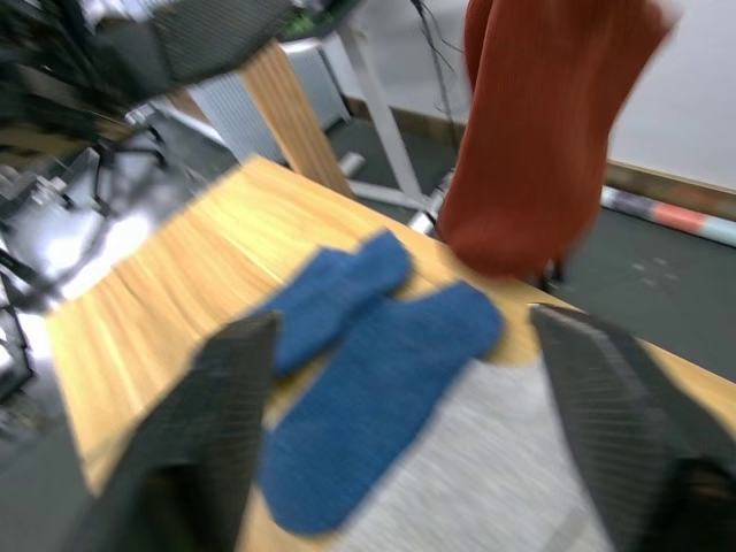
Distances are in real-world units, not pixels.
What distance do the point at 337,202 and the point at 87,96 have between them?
273 mm

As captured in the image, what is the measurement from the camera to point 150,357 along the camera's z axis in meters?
0.365

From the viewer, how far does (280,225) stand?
0.423m

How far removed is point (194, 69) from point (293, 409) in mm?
193

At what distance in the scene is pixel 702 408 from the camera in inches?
2.60

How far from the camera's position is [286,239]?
0.406 metres

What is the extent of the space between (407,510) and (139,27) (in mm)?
222

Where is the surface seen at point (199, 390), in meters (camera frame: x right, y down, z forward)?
(-0.027, 0.019, 0.072)

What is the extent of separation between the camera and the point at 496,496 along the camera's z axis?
0.206 meters

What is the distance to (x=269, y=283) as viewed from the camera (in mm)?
375

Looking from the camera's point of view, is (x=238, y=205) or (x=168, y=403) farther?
(x=238, y=205)

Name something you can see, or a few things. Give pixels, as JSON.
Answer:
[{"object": "red socks", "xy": [539, 128]}]

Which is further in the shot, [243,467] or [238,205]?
[238,205]

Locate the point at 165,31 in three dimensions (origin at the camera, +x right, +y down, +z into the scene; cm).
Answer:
(-6.3, -7.4, 13.7)

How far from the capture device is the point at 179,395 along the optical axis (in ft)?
0.235

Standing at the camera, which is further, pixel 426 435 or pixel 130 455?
pixel 426 435

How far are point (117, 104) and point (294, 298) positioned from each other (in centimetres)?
20.0

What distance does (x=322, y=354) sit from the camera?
0.987 feet
